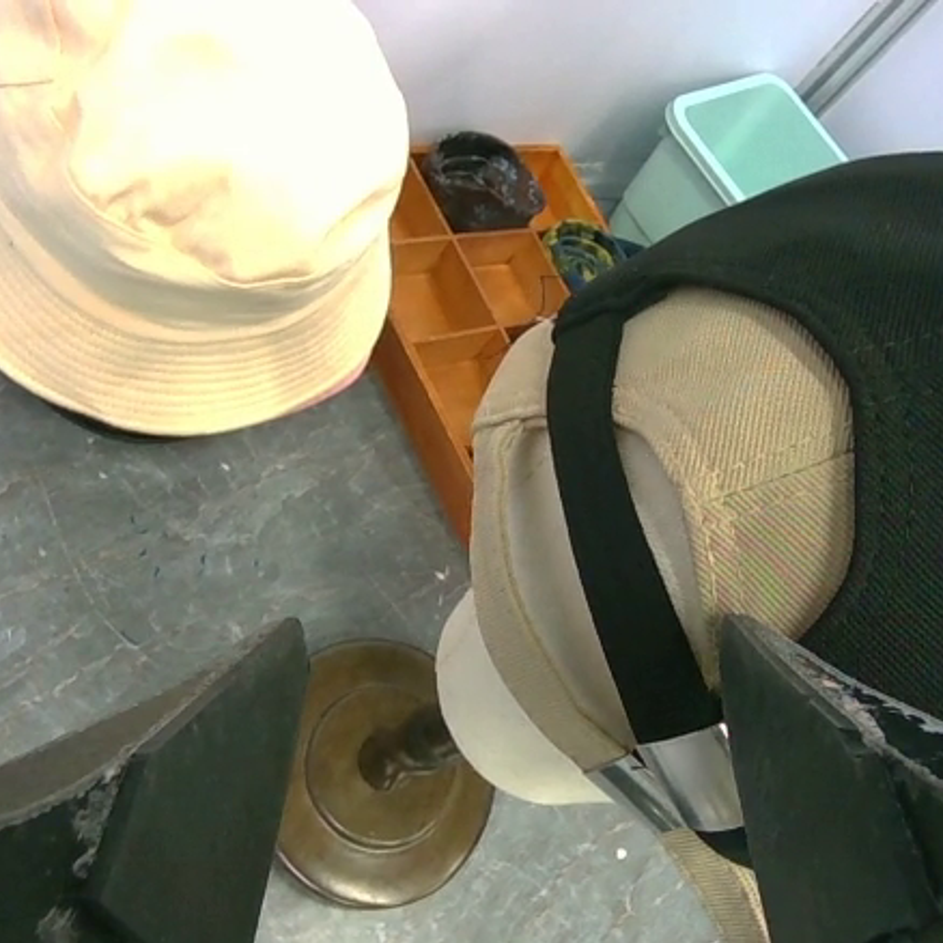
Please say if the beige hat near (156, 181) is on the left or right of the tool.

left

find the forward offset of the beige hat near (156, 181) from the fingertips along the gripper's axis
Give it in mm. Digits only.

228

